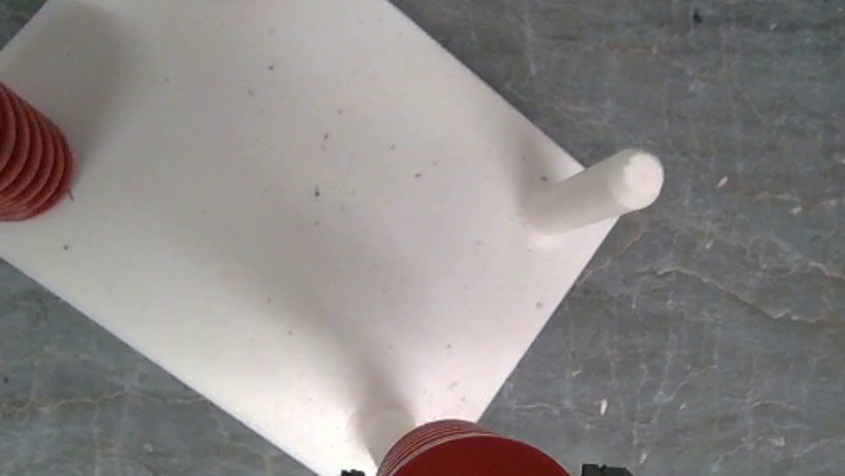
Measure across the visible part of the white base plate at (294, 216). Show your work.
Physical size ≈ 16.1 cm
Opposite edges: (39, 12), (522, 352)
Apparent size = √((522 − 39)² + (352 − 12)²) = 591 px
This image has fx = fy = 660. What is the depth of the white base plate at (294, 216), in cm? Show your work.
Depth = focal length × physical size / apparent size = 660 × 16.1 / 591 = 18.0 cm
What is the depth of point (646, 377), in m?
0.226
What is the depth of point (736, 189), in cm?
23.8
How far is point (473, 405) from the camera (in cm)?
20.0
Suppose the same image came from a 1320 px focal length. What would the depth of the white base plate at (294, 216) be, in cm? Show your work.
Depth = focal length × physical size / apparent size = 1320 × 16.1 / 591 = 36.0 cm
